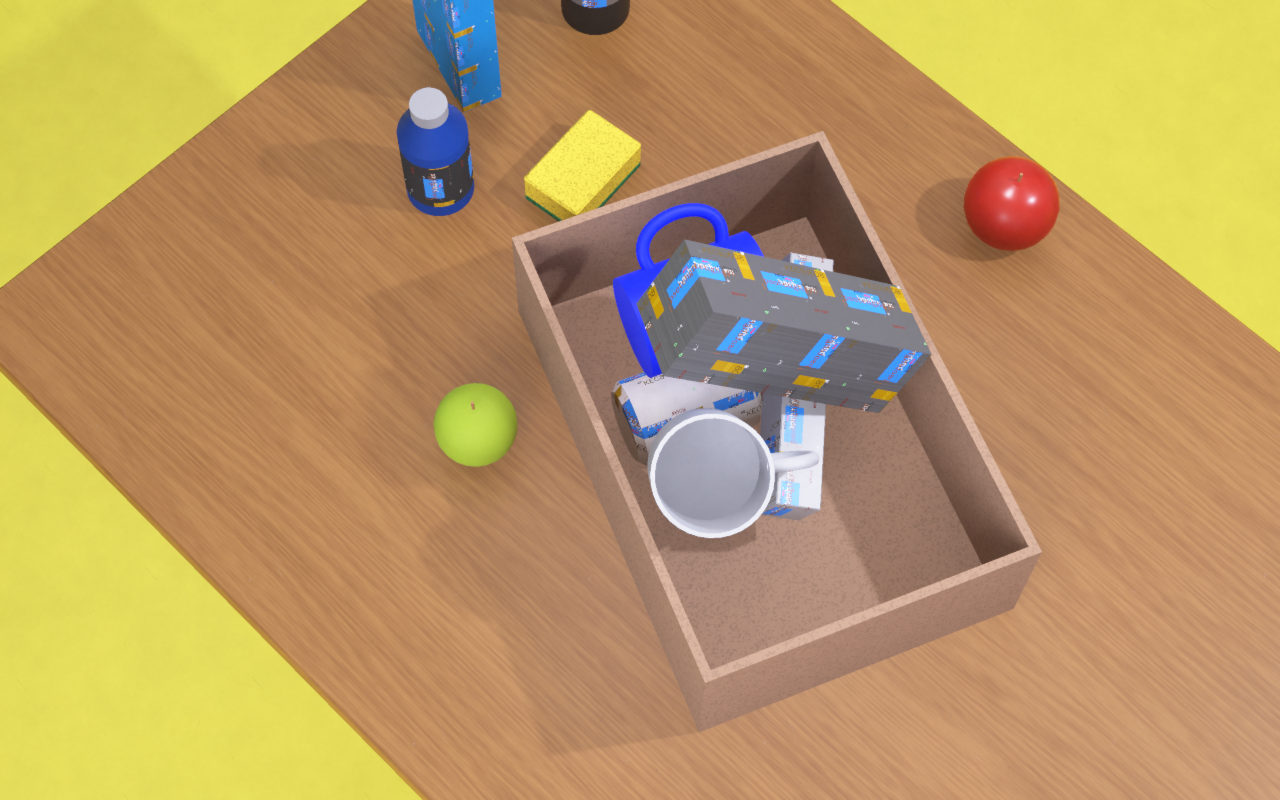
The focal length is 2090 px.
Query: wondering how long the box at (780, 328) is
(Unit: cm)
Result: 22 cm
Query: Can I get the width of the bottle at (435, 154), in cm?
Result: 5 cm
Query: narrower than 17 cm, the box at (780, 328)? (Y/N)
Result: Y
